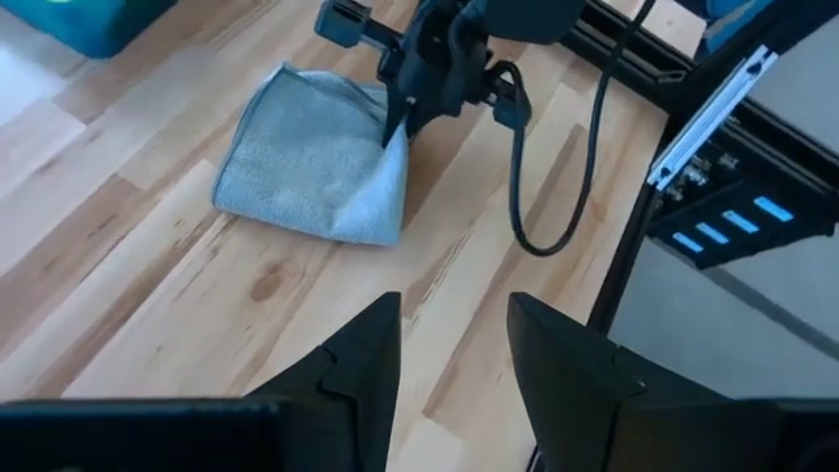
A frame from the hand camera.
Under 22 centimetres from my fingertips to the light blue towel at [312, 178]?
No.

